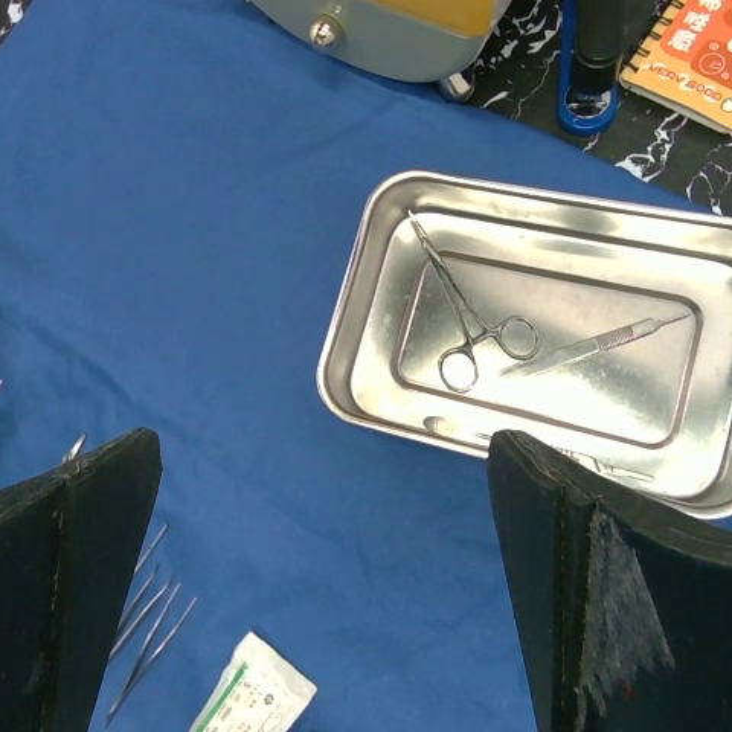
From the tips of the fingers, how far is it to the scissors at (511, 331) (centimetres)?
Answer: 25.4 centimetres
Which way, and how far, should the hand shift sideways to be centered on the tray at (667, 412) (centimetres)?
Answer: right: 19.1 centimetres
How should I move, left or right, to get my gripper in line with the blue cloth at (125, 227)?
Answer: left
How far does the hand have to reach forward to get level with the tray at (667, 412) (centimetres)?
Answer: 11.7 centimetres
